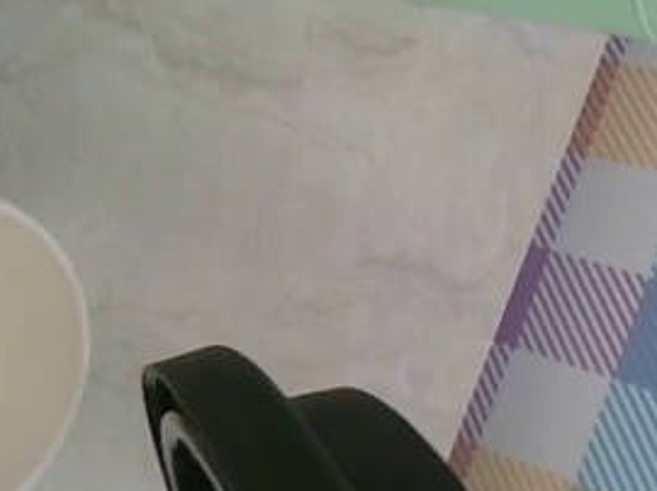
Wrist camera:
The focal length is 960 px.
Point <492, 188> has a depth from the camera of 656 millimeters.
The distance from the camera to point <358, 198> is 532 millimeters.
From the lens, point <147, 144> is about 404 millimeters away.
